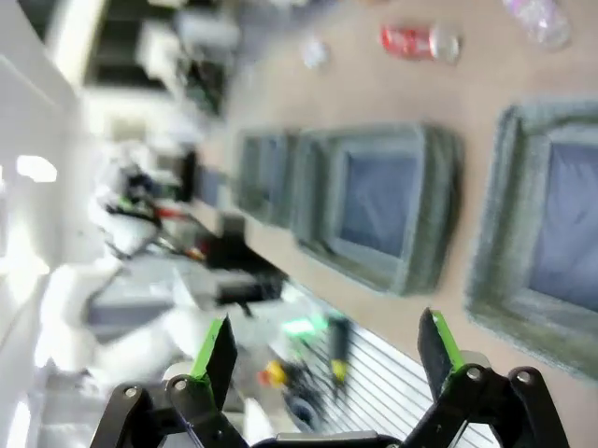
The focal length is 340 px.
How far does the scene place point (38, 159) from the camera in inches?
130.75

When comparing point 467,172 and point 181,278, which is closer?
point 467,172

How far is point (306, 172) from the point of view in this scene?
61.0cm

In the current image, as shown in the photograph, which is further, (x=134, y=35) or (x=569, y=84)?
(x=134, y=35)

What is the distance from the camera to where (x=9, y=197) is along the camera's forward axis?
255.0 centimetres

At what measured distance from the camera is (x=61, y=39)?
3760 millimetres

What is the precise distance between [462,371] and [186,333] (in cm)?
80.4

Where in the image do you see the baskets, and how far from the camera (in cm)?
(415, 271), 39.9 cm

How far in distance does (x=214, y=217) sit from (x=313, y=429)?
139.3 centimetres

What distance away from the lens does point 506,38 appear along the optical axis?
31.6 cm

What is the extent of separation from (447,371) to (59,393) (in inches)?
175.60

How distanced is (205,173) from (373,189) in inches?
74.34

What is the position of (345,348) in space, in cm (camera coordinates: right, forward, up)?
(12.2, 83.5, -29.6)

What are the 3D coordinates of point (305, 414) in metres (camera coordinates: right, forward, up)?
(0.025, 0.977, -0.576)

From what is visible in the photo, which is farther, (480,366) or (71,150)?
(71,150)

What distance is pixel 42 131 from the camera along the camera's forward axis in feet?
10.86

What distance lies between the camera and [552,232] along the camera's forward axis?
0.28 metres

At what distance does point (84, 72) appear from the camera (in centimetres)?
409.7
